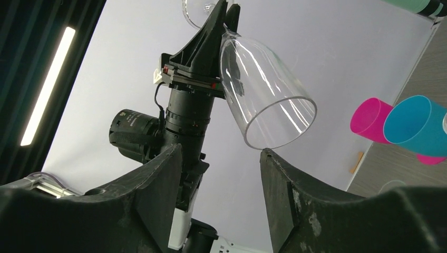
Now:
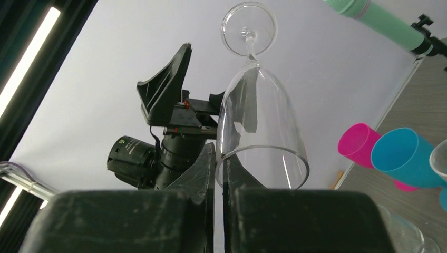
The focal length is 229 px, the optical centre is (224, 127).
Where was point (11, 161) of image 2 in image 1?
[43, 171]
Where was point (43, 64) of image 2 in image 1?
[65, 81]
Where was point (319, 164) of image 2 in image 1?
[337, 147]
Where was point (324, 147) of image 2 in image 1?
[340, 129]
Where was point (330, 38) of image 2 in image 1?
[335, 16]
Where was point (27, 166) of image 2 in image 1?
[57, 174]
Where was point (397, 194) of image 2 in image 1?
[420, 169]
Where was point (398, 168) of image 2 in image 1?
[412, 138]
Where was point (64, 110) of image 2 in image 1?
[83, 119]
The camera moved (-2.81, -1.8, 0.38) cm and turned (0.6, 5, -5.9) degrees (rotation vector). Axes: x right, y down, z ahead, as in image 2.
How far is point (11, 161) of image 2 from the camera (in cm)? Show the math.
Same point in image 1: (43, 171)
Lens distortion: small
With the camera's turn undone = (43, 171) rotated by (-0.6, -5, 5.9) degrees = (4, 156)
Parallax in x = 4 - 11 = -7 px, too small to triangulate
Depth by eye ≈ 73.6 cm
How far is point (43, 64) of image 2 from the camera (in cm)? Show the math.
Same point in image 1: (65, 81)
Lens distortion: small
With the camera's turn undone = (65, 81) rotated by (-0.6, -5, 5.9) degrees = (40, 62)
Parallax in x = 40 - 43 = -3 px, too small to triangulate
Depth by eye ≈ 223.7 cm
